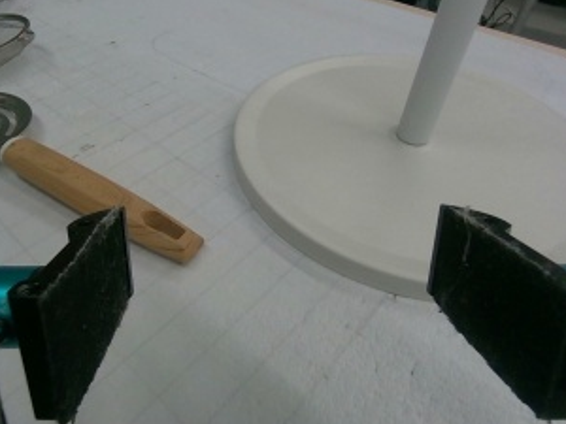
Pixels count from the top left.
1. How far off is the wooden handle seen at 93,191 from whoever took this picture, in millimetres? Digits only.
188
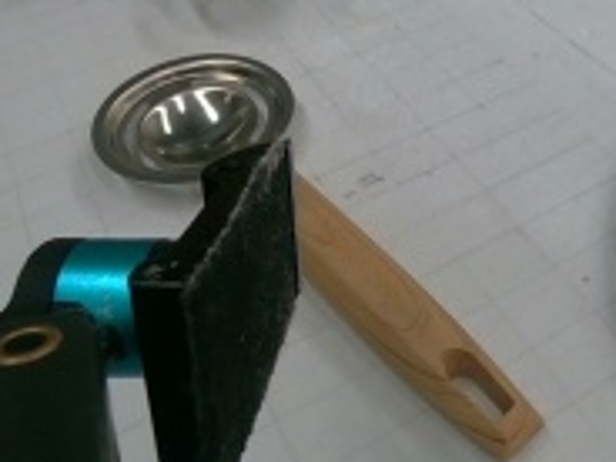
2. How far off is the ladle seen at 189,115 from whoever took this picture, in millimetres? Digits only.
285
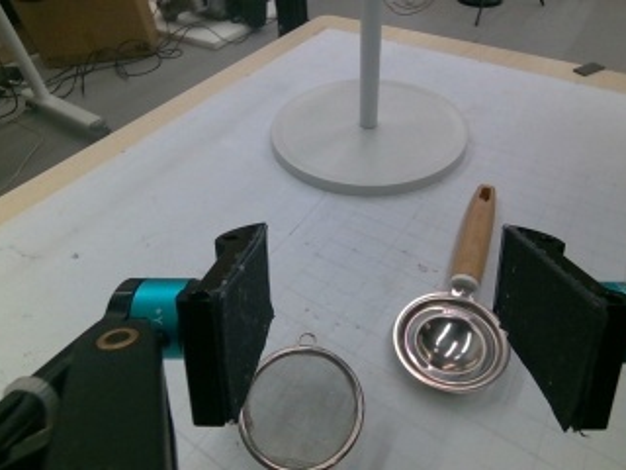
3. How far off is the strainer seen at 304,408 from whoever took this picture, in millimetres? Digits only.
258
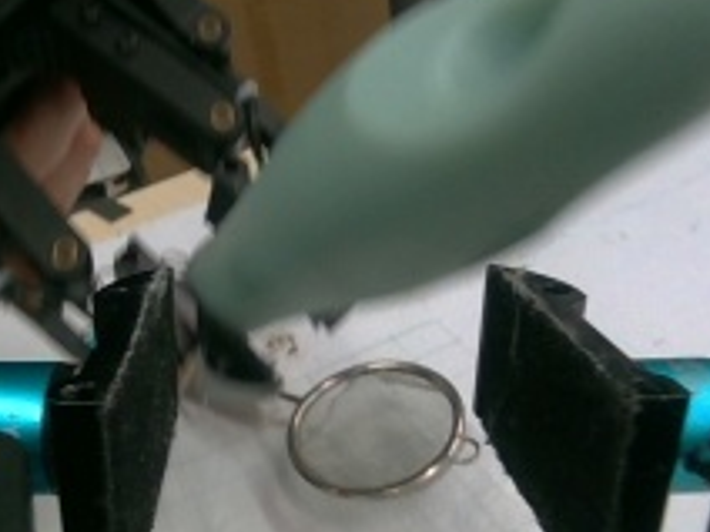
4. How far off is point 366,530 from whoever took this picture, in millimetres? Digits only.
273
